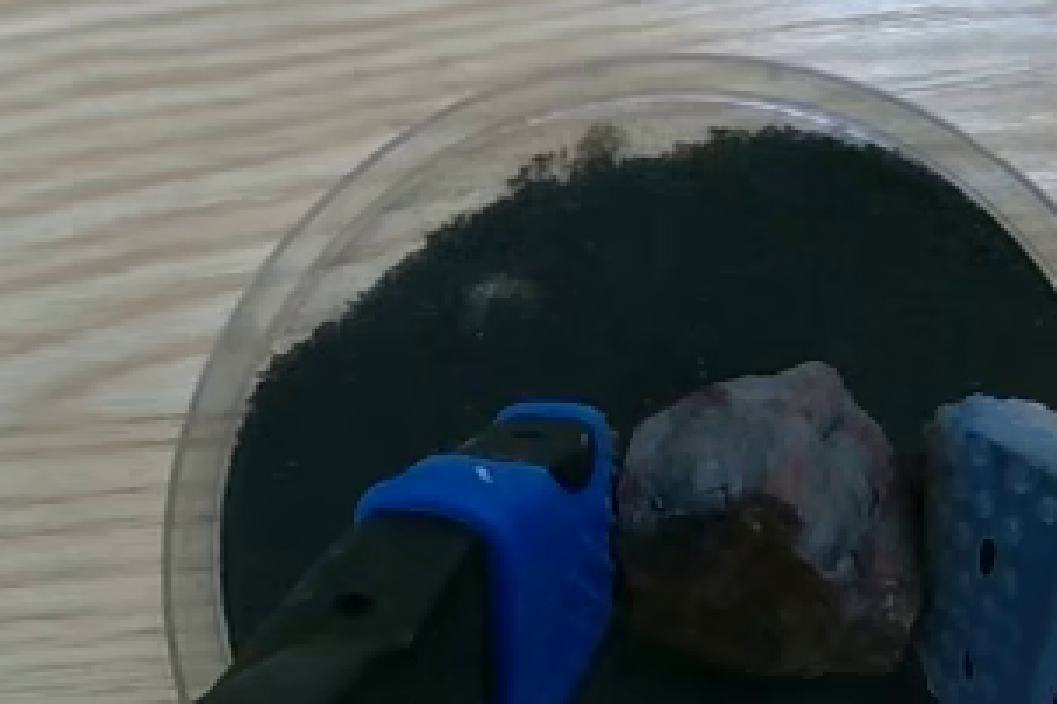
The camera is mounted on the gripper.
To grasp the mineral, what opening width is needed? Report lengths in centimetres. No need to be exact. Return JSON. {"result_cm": 3}
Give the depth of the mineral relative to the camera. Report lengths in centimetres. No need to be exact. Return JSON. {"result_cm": 13}
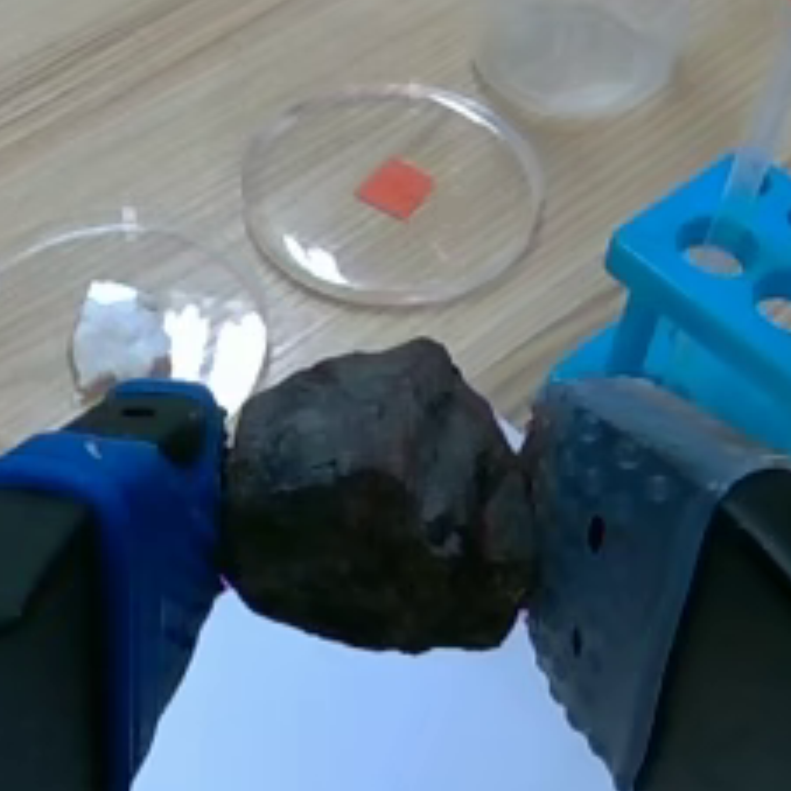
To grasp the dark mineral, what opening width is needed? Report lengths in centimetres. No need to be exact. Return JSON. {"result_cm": 3}
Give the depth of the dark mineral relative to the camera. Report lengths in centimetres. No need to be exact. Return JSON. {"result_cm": 13}
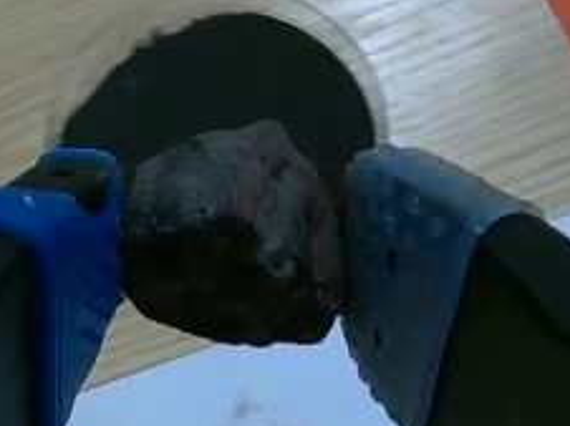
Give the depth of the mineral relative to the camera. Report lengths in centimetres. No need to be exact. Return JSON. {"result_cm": 13}
